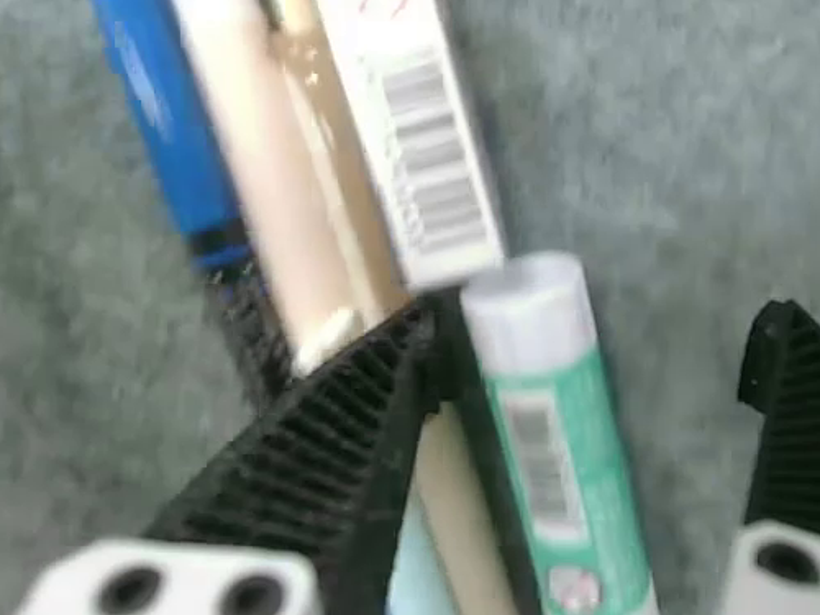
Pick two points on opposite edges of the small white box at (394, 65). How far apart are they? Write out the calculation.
True span ~ 1.5 cm
Edges: (342, 82), (450, 49)
Apparent span = sqrt((450 - 342)**2 + (82 - 49)**2) = 113 px
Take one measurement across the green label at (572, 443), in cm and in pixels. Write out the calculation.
True span ~ 1.9 cm
Edges: (503, 460), (619, 433)
Apparent span = sqrt((619 - 503)**2 + (460 - 433)**2) = 119 px
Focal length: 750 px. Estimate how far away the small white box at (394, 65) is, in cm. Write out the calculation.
Distance from the camera = focal length * true span / apparent span = 750 * 1.5 / 113 = 10.0 cm
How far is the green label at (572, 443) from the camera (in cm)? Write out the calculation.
Distance from the camera = focal length * true span / apparent span = 750 * 1.9 / 119 = 12.0 cm
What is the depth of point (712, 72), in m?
0.11
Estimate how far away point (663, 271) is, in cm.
12.0
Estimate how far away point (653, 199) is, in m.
0.12
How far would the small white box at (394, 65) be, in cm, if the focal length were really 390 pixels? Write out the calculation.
Distance from the camera = focal length * true span / apparent span = 390 * 1.5 / 113 = 5.2 cm
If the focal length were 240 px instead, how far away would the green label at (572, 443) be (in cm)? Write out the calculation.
Distance from the camera = focal length * true span / apparent span = 240 * 1.9 / 119 = 3.8 cm
